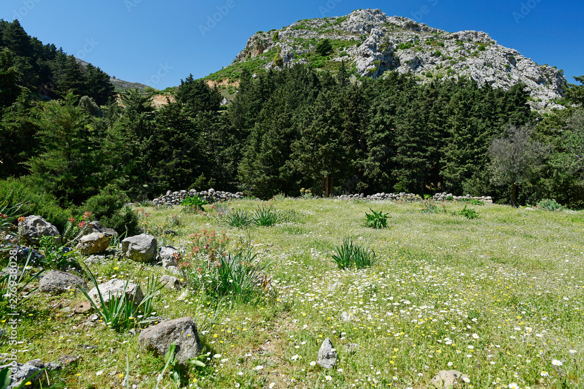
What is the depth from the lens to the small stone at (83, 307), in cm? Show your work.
Edges: (74, 307), (91, 307)
True span parallel to the image plane ≈ 24.7 cm
Span in pixels = 91 - 74 = 17 px
Focal length ≈ 270 px
Distance from the camera = focal length * true span / span in pixels = 270 * 24.7 / 17 = 392.3 cm
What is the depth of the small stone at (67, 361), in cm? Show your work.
Edges: (61, 365), (76, 356)
True span parallel to the image plane ≈ 19.1 cm
Span in pixels = sqrt((76 - 61)^2 + (365 - 356)^2) = 17 px
Distance from the camera = focal length * true span / span in pixels = 270 * 19.1 / 17 = 303.4 cm
